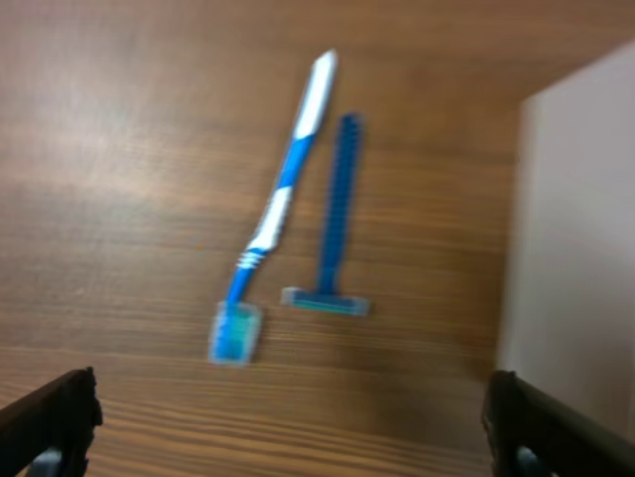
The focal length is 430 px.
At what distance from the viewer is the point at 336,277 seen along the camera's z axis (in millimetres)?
256

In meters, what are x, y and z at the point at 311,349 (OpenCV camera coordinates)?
(-0.004, 0.066, 0.258)

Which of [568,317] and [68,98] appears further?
[68,98]

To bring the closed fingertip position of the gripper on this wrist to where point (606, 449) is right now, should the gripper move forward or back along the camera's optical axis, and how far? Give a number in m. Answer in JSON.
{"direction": "back", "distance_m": 0.032}

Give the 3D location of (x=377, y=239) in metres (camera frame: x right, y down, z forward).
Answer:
(0.035, 0.000, 0.257)

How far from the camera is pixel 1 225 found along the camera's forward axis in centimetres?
24.8

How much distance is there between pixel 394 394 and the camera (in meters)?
0.260

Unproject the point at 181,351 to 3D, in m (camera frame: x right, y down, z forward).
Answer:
(-0.082, 0.068, 0.255)

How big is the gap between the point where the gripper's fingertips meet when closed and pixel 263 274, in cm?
16.3

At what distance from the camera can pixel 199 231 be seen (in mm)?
253

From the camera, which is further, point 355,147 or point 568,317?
point 355,147

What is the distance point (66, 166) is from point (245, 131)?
11.0 centimetres

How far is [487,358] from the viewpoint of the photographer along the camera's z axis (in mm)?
262

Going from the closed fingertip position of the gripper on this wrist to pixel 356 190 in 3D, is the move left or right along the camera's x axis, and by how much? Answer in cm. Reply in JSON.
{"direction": "right", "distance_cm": 2.9}

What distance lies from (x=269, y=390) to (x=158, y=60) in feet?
0.681

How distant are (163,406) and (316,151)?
0.179m

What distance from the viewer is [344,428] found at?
0.854 ft

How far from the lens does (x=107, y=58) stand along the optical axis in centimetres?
24.8

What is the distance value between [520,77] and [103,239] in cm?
26.4

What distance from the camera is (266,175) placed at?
25.3 centimetres

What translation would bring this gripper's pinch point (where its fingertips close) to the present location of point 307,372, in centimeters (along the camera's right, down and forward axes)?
(0.0, 4.7, 16.3)

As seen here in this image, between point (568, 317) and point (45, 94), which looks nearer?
point (568, 317)

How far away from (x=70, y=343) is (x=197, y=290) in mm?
85

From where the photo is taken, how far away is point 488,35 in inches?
10.05
